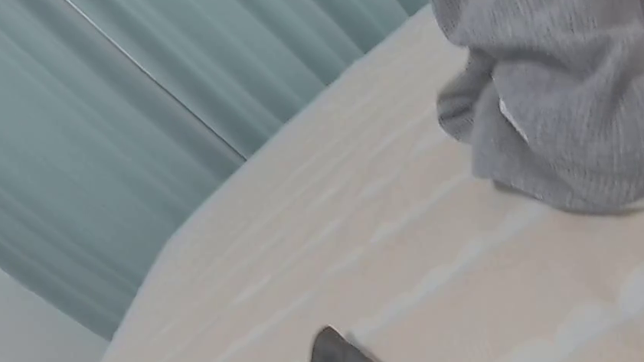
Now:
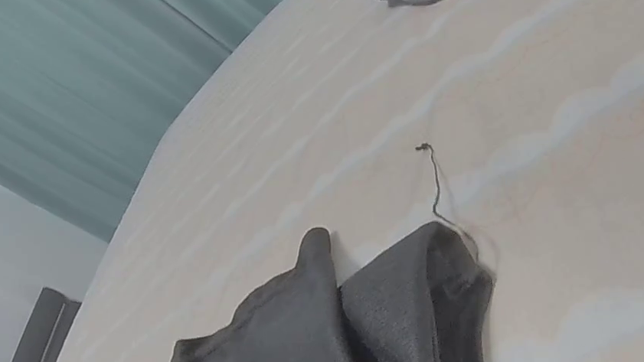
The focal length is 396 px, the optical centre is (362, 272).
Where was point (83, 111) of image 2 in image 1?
[88, 205]
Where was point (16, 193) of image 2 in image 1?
[13, 277]
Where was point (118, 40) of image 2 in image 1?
[128, 137]
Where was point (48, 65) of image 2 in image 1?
[55, 153]
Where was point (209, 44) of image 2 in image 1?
[223, 150]
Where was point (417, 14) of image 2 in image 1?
[578, 237]
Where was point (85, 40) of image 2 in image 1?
[94, 132]
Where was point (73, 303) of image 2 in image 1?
out of view
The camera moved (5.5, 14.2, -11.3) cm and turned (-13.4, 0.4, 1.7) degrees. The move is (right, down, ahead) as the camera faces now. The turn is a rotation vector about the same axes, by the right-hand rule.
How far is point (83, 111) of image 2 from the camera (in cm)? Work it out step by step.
In image 1: (88, 205)
Lens distortion: too large to triangulate
Depth ≈ 156.8 cm
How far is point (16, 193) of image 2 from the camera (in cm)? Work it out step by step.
In image 1: (13, 277)
Lens distortion: too large to triangulate
Depth ≈ 188.5 cm
